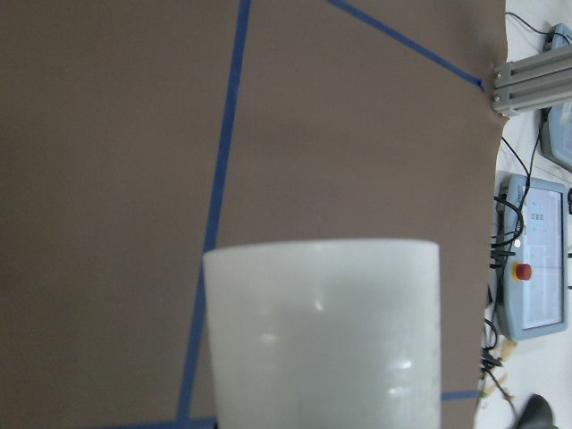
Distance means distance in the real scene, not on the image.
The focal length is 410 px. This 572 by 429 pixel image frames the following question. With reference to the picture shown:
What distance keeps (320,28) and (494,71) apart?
0.975 ft

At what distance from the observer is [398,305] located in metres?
0.10

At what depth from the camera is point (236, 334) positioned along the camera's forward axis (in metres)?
0.10

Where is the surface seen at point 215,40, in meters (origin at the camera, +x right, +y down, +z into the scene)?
(-0.057, -0.138, 0.331)

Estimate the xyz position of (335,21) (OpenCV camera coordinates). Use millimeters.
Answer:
(48, -189, 405)

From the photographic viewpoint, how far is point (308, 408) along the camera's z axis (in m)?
0.09

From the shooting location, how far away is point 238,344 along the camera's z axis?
97 mm

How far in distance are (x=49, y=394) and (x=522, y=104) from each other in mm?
577

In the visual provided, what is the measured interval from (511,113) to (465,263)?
21.0 centimetres

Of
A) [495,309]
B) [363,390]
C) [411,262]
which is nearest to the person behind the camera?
[363,390]

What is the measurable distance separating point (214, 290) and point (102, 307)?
8.11 inches

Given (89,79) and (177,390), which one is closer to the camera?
(89,79)

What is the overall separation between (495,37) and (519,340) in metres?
0.51

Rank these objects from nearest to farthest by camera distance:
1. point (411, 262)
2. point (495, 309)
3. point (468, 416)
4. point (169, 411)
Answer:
point (411, 262)
point (169, 411)
point (468, 416)
point (495, 309)

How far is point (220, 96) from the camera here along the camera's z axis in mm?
332

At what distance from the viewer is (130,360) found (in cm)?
28.8

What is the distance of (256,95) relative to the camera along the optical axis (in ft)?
1.15

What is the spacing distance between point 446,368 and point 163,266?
1.204ft

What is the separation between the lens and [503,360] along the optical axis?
0.74 meters

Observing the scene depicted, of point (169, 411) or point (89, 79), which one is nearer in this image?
point (89, 79)

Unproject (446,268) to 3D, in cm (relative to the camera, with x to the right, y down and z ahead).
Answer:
(19.1, 6.6, 49.4)

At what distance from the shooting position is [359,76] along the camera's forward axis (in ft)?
1.38
